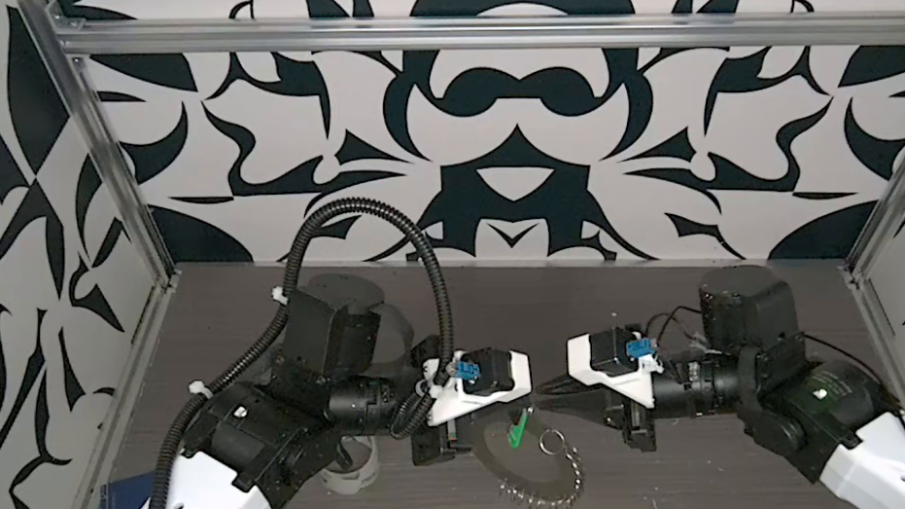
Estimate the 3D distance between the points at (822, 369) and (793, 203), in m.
0.713
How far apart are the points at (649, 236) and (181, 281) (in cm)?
78.4
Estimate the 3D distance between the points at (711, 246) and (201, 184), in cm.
83.9
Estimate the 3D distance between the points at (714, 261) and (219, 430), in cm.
99.4
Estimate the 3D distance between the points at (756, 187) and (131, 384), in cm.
103.0
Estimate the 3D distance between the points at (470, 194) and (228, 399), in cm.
72.9
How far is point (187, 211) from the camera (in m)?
1.189
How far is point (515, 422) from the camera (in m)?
0.678
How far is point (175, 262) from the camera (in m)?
1.263
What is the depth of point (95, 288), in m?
1.083
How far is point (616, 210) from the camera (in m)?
1.202
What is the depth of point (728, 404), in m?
0.604
